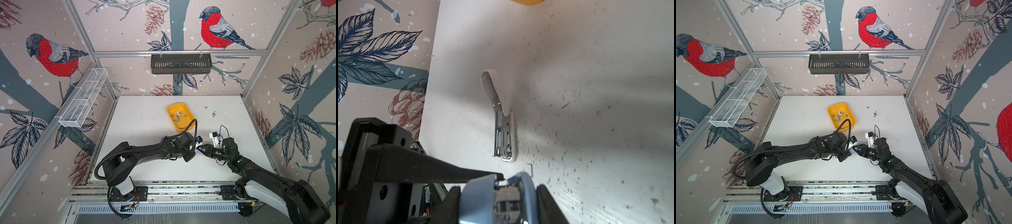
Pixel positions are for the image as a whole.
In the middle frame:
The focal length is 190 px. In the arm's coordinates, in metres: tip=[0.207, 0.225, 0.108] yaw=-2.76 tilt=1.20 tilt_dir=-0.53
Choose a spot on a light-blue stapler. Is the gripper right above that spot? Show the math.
Light-blue stapler: pixel (497, 208)
Spot straight below the gripper: (496, 194)
Offset right in the picture ≈ 0.009 m
Offset up in the picture ≈ -0.004 m
Picture right, in the arm's axes = (cos(yaw), sin(yaw)) = (cos(-2.76), sin(-2.76)) = (-0.928, -0.372)
Picture up, in the arm's axes = (-sin(yaw), cos(yaw)) = (0.372, -0.928)
Move = offset right × picture right + offset up × picture up = 0.009 × (-0.928, -0.372) + (-0.004) × (0.372, -0.928) = (-0.010, 0.000) m
Target = tip + move = (0.207, 0.225) + (-0.010, 0.000) = (0.197, 0.225) m
Distance to move = √((-0.010)² + 0.000²) = 0.010 m
Lined up (within 0.02 m)? 0.010 < 0.02, so yes
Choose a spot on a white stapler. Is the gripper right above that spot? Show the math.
White stapler: pixel (502, 120)
Spot straight below the gripper: (496, 194)
Offset right in the picture ≈ -0.101 m, after correcting for the viewing angle (in raw pixels, the point is right of the landing spot)
Offset up in the picture ≈ 0.060 m
Picture right, in the arm's axes = (cos(yaw), sin(yaw)) = (cos(-2.76), sin(-2.76)) = (-0.928, -0.372)
Picture up, in the arm's axes = (-sin(yaw), cos(yaw)) = (0.372, -0.928)
Move = offset right × picture right + offset up × picture up = -0.101 × (-0.928, -0.372) + 0.060 × (0.372, -0.928) = (0.116, -0.018) m
Target = tip + move = (0.207, 0.225) + (0.116, -0.018) = (0.323, 0.207) m
Distance to move = √(0.116² + (-0.018)²) = 0.117 m
Lined up (within 0.02 m)? 0.117 ≥ 0.02, so no
